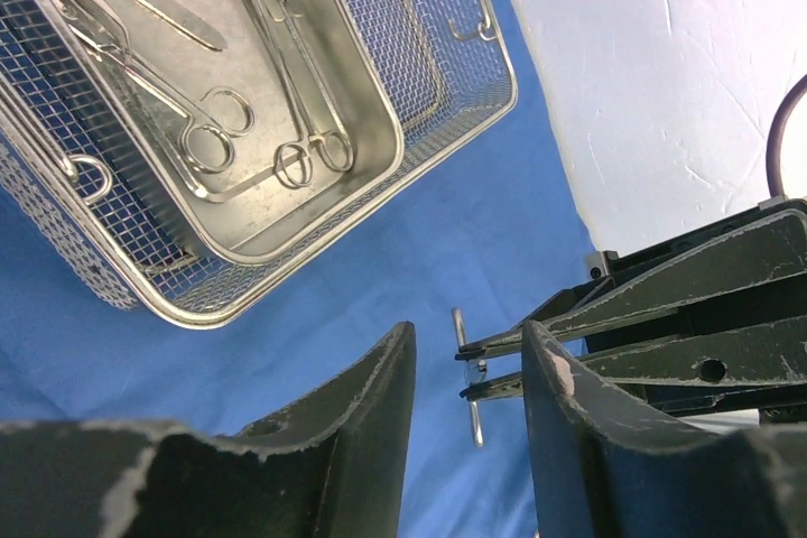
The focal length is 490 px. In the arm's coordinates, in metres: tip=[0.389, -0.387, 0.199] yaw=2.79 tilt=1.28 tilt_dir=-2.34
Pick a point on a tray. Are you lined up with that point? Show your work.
Tray: at (246, 215)
Spot straight below the gripper: (198, 345)
Error right in the image ≈ 0.016 m
Error up in the image ≈ 0.074 m
Image right, in the arm's axes = (cos(yaw), sin(yaw)) = (cos(2.79), sin(2.79)) = (-0.939, 0.344)
Image up, in the arm's axes = (-sin(yaw), cos(yaw)) = (-0.344, -0.939)
Move = error right × image right + error up × image up = 0.016 × (-0.939, 0.344) + 0.074 × (-0.344, -0.939) = (-0.040, -0.064) m
Goal = tip + move = (0.389, -0.387) + (-0.040, -0.064) = (0.349, -0.451) m
Distance to move = √((-0.040)² + (-0.064)²) = 0.075 m
Lined up (within 0.02 m)? 0.075 ≥ 0.02, so no
